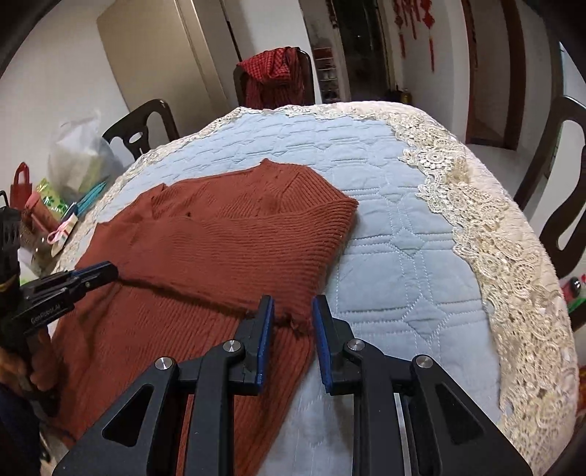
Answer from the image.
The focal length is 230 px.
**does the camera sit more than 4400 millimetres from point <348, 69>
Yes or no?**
no

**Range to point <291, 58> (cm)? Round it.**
approx. 69 centimetres

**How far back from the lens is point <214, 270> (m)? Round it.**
approx. 0.16 metres

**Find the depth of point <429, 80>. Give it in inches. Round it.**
approx. 63 inches

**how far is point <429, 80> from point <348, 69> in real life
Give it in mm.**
approx. 1491 millimetres

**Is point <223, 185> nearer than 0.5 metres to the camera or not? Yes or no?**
yes

